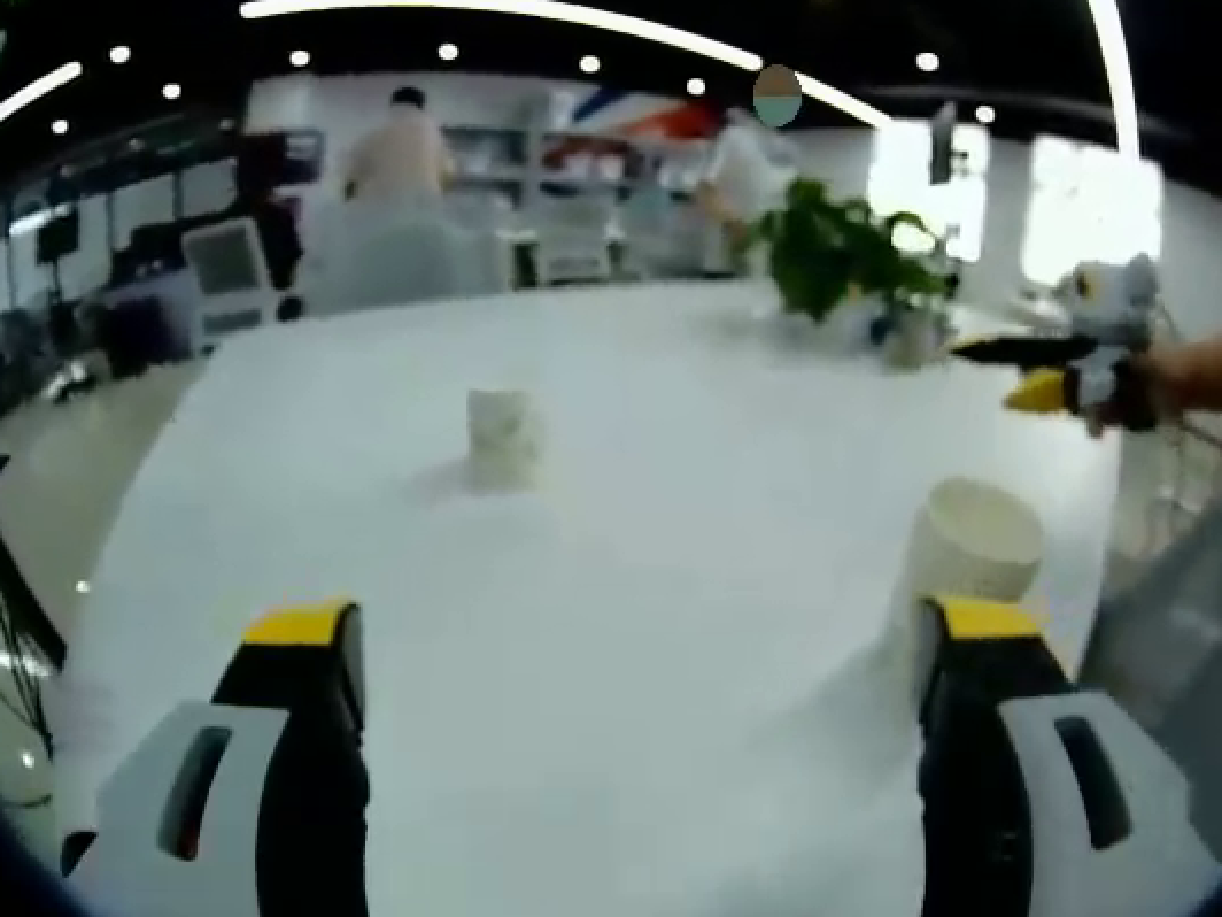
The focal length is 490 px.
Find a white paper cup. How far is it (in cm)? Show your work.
Pixel: (508, 442)
Endpoints: (469, 438), (543, 438)
Apparent span = 543 - 469 = 74 px
Real span ≈ 5.9 cm
Depth = focal length · real span / apparent span = 490 · 5.9 / 74 = 39.1 cm
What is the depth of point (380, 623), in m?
0.240
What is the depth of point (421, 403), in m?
0.531
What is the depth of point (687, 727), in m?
0.198
